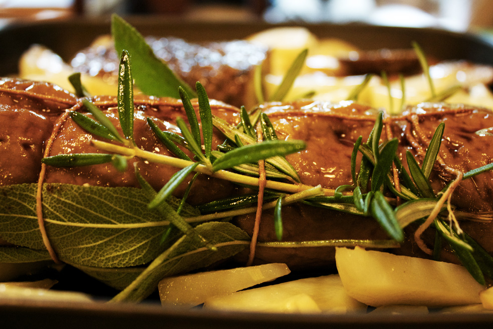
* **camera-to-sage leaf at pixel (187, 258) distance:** 15 centimeters
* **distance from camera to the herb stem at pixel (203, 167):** 14 centimeters
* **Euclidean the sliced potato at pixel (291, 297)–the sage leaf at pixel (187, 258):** 4 centimeters
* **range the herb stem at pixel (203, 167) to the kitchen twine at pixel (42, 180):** 5 centimeters
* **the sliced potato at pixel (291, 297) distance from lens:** 15 centimeters
